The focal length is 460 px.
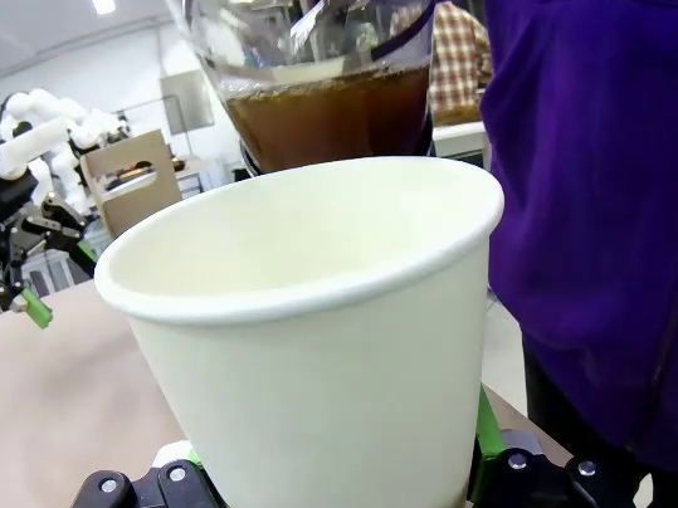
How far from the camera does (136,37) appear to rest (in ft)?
15.726

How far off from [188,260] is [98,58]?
5.893m

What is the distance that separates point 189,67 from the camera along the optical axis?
5126 millimetres

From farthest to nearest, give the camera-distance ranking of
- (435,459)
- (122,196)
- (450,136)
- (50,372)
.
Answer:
(450,136) → (50,372) → (122,196) → (435,459)

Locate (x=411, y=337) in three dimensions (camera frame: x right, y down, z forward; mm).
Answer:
(11, 12, 65)

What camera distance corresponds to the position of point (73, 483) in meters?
0.280

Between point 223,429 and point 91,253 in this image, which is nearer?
point 223,429

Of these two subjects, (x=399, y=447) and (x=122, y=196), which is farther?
(x=122, y=196)

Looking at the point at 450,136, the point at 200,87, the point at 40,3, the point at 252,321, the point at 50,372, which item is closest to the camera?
the point at 252,321

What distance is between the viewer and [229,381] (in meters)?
0.065

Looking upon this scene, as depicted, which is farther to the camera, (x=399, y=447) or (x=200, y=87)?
(x=200, y=87)

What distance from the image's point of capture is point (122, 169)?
0.411 meters

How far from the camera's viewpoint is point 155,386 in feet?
1.308

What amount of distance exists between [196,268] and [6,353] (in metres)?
0.615

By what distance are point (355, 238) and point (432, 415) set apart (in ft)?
0.211

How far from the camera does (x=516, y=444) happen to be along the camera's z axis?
10.3 centimetres

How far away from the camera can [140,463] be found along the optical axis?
0.982ft

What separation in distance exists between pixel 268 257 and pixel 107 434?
313 mm

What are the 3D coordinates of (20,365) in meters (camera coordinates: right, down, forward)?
(-0.416, 0.140, 0.485)

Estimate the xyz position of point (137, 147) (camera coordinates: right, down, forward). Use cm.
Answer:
(-19.7, -10.7, 41.5)

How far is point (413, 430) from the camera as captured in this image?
73mm

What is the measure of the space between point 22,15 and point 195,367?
4738 millimetres

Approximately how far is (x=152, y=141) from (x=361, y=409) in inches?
16.66
